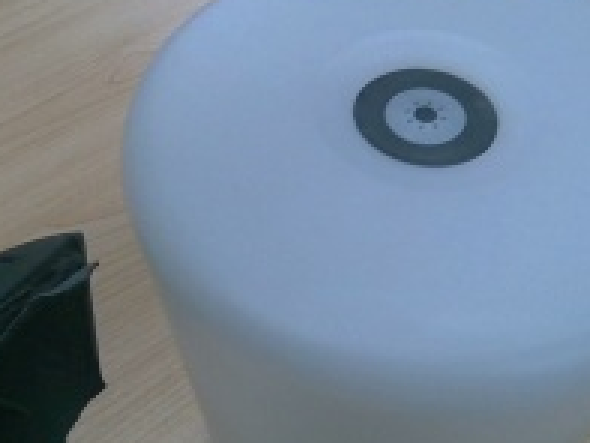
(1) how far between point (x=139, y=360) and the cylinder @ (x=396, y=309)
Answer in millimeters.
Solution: 136
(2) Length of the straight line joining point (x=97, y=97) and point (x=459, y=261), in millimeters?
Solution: 216
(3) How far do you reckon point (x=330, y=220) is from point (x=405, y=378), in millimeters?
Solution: 21
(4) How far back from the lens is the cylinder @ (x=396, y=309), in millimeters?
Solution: 74
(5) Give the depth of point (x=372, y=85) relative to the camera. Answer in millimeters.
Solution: 94
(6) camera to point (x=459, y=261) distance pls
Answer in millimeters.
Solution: 78
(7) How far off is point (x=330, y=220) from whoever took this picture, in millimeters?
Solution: 81
